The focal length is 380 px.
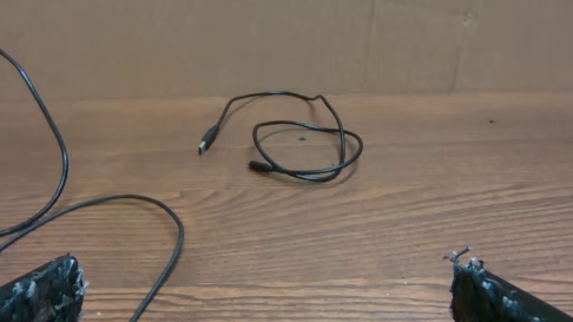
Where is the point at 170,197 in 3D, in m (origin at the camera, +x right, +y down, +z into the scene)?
(-0.120, 0.038, 0.395)

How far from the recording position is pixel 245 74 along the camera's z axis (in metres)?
0.603

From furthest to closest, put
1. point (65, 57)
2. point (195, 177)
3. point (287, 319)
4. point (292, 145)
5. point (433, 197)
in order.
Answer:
point (65, 57) → point (292, 145) → point (195, 177) → point (433, 197) → point (287, 319)

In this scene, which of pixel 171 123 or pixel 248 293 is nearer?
pixel 248 293

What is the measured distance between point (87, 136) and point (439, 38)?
0.532 metres

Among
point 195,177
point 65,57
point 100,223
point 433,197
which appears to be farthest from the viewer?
point 65,57

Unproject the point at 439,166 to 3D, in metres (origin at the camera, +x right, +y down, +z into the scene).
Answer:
(0.173, 0.006, 0.442)

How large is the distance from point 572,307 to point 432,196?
0.143 meters

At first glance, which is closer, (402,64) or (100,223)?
(100,223)

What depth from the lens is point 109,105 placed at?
588mm

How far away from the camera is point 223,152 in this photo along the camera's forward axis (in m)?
0.470

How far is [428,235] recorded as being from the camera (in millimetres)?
350

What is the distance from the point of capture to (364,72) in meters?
0.610

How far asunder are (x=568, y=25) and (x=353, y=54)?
0.330 meters

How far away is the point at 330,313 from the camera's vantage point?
0.925ft

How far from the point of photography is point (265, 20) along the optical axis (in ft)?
1.843

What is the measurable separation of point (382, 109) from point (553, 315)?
526mm

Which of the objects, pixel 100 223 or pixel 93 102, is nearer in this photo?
pixel 100 223

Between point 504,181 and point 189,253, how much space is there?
0.336 m

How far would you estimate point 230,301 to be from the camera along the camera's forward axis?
11.40 inches

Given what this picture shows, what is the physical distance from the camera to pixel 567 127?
523 mm

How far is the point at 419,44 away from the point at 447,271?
39.3cm

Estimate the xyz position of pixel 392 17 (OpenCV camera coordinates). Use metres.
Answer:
(0.157, -0.215, 0.567)
